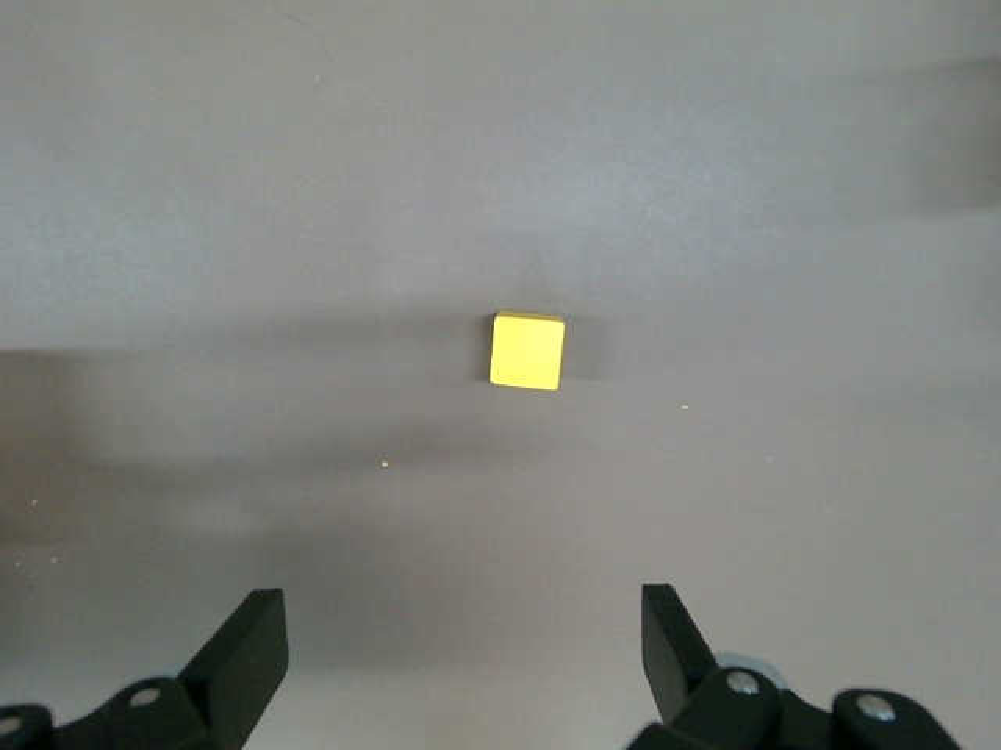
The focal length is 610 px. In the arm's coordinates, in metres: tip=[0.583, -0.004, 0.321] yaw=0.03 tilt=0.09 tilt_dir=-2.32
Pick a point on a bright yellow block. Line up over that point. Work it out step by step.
Bright yellow block: at (526, 355)
Where the gripper would land: (513, 379)
Gap right in the picture: about 0.012 m
Gap up in the picture: about 0.026 m
Picture right, in the arm's axes = (cos(yaw), sin(yaw)) = (cos(0.03), sin(0.03)) = (1.000, 0.030)
Picture up, in the arm's axes = (-sin(yaw), cos(yaw)) = (-0.030, 1.000)
Move = gap right * picture right + gap up * picture up = 0.012 * (1.000, 0.030) + 0.026 * (-0.030, 1.000) = (0.011, 0.026) m
New position = tip + move = (0.583, -0.004) + (0.011, 0.026) = (0.594, 0.022) m
Distance to move = sqrt(0.011^2 + 0.026^2) = 0.028 m
Lined up already (within 0.02 m)? 0.028 >= 0.02, so no
